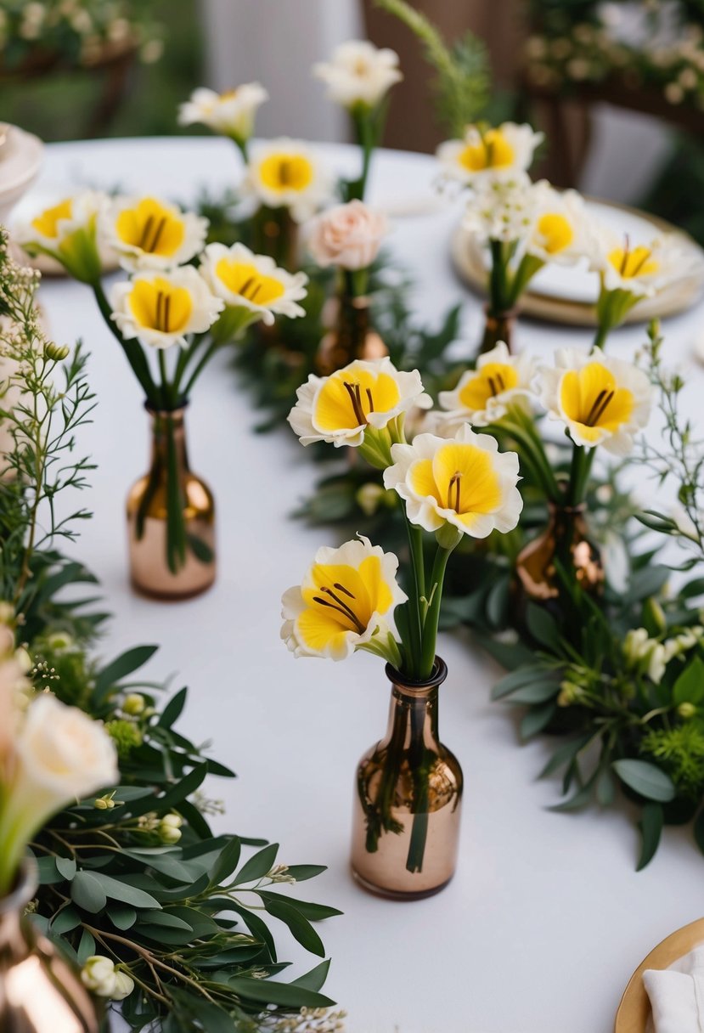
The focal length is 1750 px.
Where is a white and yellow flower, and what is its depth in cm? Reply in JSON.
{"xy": [355, 402], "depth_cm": 85.5}
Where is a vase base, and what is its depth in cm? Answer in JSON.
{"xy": [397, 892], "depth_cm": 92.6}
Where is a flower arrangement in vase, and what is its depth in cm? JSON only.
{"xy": [393, 611], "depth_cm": 88.0}
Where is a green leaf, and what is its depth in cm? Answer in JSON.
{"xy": [278, 993], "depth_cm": 82.9}
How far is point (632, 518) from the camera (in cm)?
121.2
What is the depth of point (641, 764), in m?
0.980
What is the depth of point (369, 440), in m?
0.860
